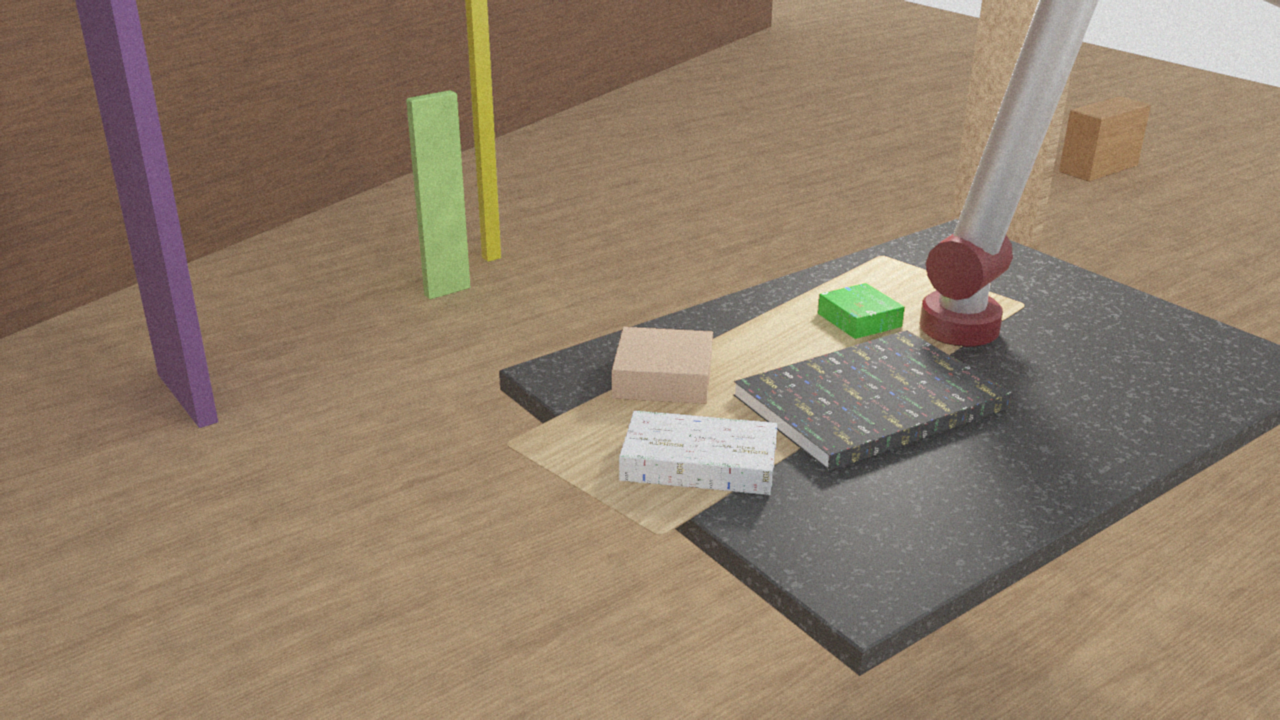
> Tell me the width of the box at (662, 365) in the real world. (in metres) Just the number.
0.10
> What distance separates the book from the camera in metres? Just the number.
1.22
> Quick one: depth of the box at (662, 365) in metres? Just the number.
1.24
